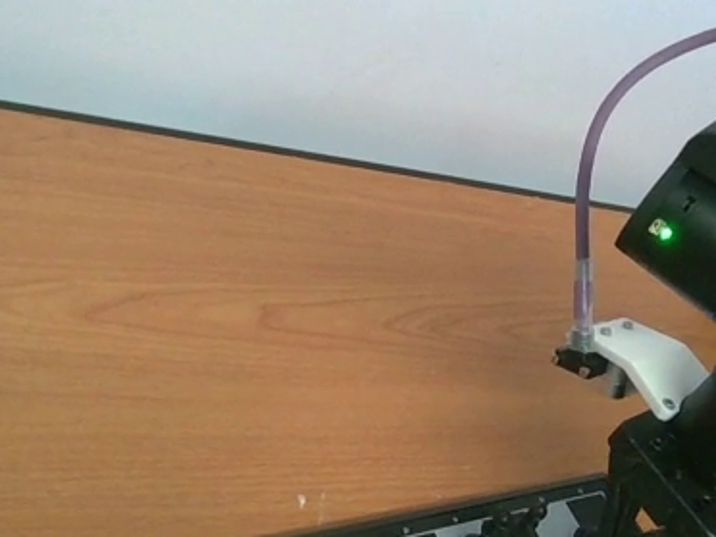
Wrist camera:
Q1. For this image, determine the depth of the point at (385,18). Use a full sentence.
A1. Relative to the camera, the point at (385,18) sits at a depth of 64.4 centimeters.

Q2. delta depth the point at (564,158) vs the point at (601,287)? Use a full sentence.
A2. The depth of the point at (564,158) exceeds that of the point at (601,287) by 11.8 centimeters.

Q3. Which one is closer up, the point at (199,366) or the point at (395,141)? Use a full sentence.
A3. Of the point at (395,141) and the point at (199,366), the one nearer the lens is the point at (199,366).

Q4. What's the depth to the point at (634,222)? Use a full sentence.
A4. The point at (634,222) lies at roughly 30.1 centimeters from the camera.

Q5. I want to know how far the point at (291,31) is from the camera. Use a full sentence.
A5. The distance between the lens and the point at (291,31) is 63.7 centimeters.

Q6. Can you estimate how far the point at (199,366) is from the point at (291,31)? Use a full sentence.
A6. The Euclidean distance from the point at (291,31) to the point at (199,366) measures 31.1 centimeters.

